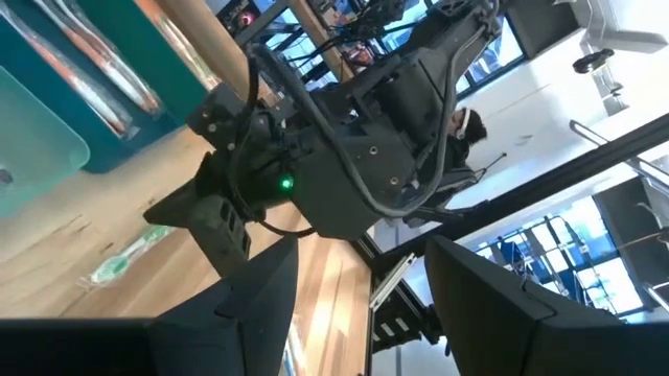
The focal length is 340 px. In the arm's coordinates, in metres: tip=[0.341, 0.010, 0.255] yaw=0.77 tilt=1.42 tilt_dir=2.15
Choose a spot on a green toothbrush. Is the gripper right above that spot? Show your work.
Green toothbrush: pixel (123, 259)
Spot straight below the gripper: below the picture
Offset right in the picture ≈ -0.009 m
Offset up in the picture ≈ 0.148 m
Picture right, in the arm's axes = (cos(yaw), sin(yaw)) = (cos(0.77), sin(0.77)) = (0.718, 0.696)
Picture up, in the arm's axes = (-sin(yaw), cos(yaw)) = (-0.696, 0.718)
Move = offset right * picture right + offset up * picture up = -0.009 * (0.718, 0.696) + 0.148 * (-0.696, 0.718) = (-0.109, 0.100) m
Target = tip + move = (0.341, 0.010) + (-0.109, 0.100) = (0.232, 0.110) m
Length of the move = sqrt((-0.109)^2 + 0.100^2) = 0.148 m
Lined up (within 0.02 m)? 0.148 >= 0.02, so no
